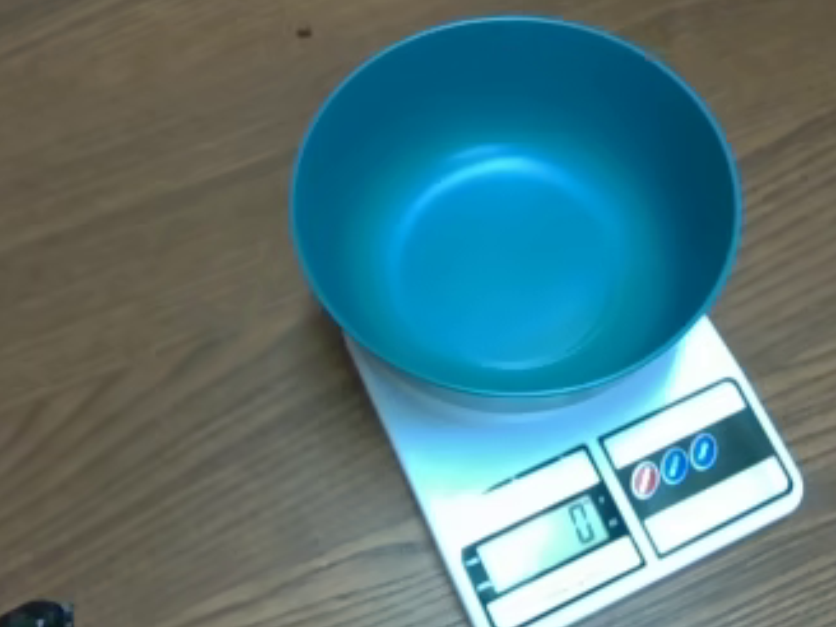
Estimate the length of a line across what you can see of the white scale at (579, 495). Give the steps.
Actual size ≈ 15.0 cm
Edge pixels: (420, 503), (735, 364)
Size in pixels = √((735 − 420)² + (503 − 364)²) = 344 px
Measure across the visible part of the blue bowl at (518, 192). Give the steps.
Actual size ≈ 16.7 cm
Edge pixels: (291, 207), (740, 207)
Size in pixels = 740 − 291 = 449 px
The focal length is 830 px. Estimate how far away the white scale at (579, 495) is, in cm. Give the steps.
Depth = focal length × actual size / size in pixels = 830 × 15.0 / 344 = 36.2 cm
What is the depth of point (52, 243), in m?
0.419
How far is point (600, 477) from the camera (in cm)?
34.7
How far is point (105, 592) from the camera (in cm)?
34.9
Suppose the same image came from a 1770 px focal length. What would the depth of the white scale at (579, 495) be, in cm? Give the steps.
Depth = focal length × actual size / size in pixels = 1770 × 15.0 / 344 = 77.2 cm
